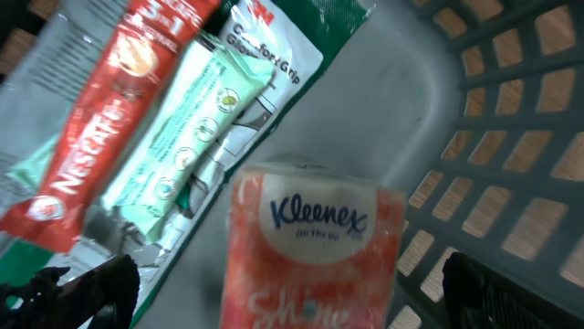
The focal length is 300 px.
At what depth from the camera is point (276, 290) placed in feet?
0.289

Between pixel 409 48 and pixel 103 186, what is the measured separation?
202 mm

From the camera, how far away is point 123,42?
0.137 m

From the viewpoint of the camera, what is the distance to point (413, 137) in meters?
0.205

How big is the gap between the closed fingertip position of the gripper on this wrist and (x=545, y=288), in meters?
0.089

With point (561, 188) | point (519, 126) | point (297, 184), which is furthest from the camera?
point (519, 126)

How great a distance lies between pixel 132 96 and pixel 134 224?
7.3cm

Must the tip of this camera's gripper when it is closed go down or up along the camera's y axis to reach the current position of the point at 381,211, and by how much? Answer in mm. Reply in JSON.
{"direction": "up", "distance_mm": 20}

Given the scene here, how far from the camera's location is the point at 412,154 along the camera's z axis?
7.97 inches

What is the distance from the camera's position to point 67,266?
6.98 inches

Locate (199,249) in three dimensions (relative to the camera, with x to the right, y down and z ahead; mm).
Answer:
(-62, 56, 196)

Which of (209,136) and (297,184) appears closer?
(297,184)

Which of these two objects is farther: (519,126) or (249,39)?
(249,39)

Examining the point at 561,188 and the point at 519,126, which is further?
the point at 519,126

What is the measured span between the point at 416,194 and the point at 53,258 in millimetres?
222

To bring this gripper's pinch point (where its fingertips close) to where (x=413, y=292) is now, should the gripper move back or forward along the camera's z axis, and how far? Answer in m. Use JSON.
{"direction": "forward", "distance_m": 0.049}

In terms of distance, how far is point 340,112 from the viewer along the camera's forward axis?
198 mm

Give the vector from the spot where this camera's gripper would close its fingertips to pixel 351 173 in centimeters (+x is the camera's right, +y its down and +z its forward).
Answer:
(4.1, -2.9, 10.8)

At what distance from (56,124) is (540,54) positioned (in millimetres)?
248

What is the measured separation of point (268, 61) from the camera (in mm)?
173

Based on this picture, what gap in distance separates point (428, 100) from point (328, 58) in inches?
2.93

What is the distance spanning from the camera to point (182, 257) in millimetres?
195

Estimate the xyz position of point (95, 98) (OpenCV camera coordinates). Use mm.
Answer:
(-94, -32, 139)

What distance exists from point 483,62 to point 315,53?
98mm

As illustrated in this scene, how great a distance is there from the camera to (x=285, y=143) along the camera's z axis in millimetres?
195

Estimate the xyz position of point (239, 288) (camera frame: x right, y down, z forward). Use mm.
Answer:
(-16, 37, 89)

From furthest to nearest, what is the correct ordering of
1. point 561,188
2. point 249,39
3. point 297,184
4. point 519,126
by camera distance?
1. point 249,39
2. point 519,126
3. point 561,188
4. point 297,184
